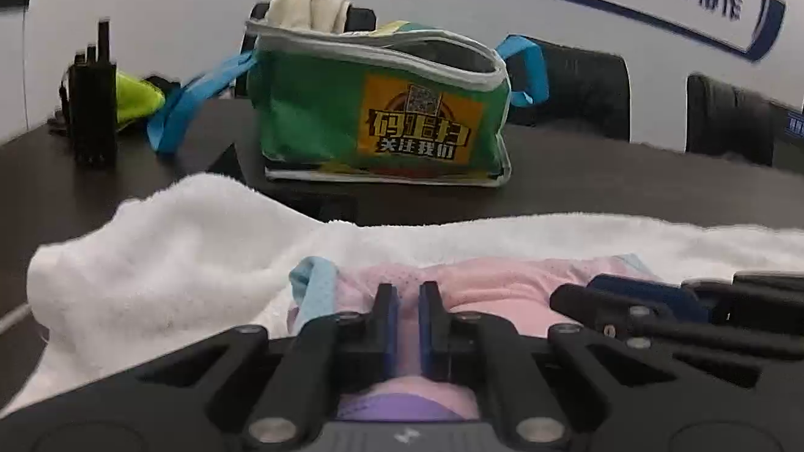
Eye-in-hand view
Is the width of the green bag located at x=393, y=104 above 7 cm?
Yes.
Using depth, how far is the green bag located at x=393, y=104 from the white blanket located at x=192, y=261?
28.4 cm.
How much length does the green bag located at x=393, y=104 have?
28.9 cm.
Compute the depth of the white blanket located at x=192, y=261 in camera coordinates.
22.9 cm.
